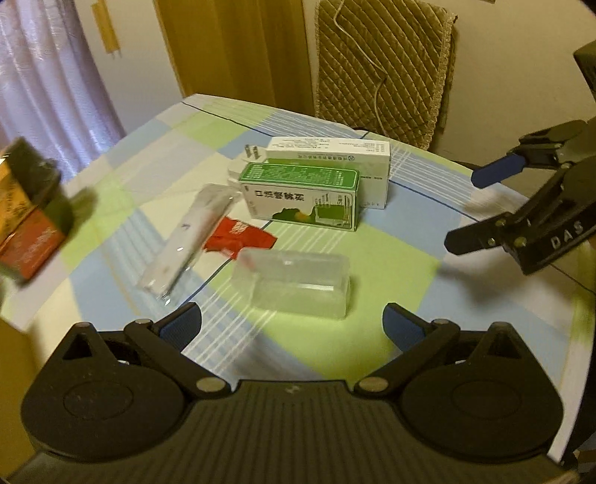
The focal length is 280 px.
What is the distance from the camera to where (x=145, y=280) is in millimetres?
262

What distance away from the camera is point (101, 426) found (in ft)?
0.122

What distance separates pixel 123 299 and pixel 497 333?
31.6 centimetres

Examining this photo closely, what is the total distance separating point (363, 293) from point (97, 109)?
145.1cm

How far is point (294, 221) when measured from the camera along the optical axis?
11.31 inches

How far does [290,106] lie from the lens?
0.902 m

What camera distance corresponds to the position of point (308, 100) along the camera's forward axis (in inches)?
37.73

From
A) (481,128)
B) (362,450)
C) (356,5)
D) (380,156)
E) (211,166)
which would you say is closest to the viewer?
(362,450)

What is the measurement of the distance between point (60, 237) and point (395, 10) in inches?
34.80

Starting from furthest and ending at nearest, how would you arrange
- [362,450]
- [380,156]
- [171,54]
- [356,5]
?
[356,5]
[171,54]
[380,156]
[362,450]

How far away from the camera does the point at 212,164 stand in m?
0.383

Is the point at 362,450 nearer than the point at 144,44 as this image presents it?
Yes

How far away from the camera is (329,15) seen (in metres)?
0.618

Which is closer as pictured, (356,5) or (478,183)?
(478,183)

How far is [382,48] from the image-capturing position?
603mm

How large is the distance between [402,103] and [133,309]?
783mm

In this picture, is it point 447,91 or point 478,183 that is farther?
point 447,91

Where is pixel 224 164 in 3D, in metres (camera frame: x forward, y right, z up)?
(0.377, -0.096, 0.104)

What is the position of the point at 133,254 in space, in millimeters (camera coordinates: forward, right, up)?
(294, -191, -21)

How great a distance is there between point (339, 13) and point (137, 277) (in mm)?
827

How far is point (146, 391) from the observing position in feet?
0.170

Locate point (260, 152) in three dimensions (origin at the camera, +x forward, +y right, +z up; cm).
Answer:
(33.2, -4.0, 10.6)

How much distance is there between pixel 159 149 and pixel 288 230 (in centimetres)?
31.8
